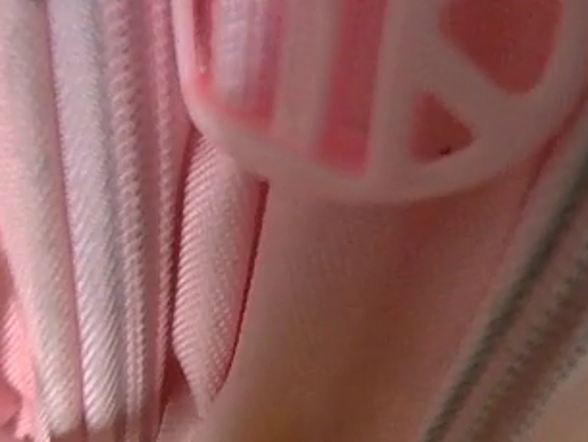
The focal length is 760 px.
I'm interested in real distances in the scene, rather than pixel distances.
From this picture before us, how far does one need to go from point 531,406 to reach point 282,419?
0.028 metres

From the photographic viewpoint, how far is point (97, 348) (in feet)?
0.315

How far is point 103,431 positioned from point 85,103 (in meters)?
0.044

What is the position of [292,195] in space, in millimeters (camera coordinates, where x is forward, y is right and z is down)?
(74, 0, -2)

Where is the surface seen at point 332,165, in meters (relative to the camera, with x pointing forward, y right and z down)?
(0.070, 0.004, -0.005)

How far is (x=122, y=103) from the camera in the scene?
3.19 inches

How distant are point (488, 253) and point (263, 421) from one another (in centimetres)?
3.3

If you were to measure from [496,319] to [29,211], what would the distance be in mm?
57

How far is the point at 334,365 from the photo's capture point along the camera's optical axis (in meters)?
0.080

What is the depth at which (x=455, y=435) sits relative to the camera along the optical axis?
0.071 metres

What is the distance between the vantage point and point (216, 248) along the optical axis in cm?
8.5

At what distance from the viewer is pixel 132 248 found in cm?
8.9

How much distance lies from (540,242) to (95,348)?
0.058 meters

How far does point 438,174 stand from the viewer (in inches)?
2.61

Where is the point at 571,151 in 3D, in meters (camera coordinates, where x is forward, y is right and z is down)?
(0.061, 0.023, -0.006)

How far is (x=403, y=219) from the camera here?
2.81 inches

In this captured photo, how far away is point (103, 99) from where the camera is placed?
0.081m
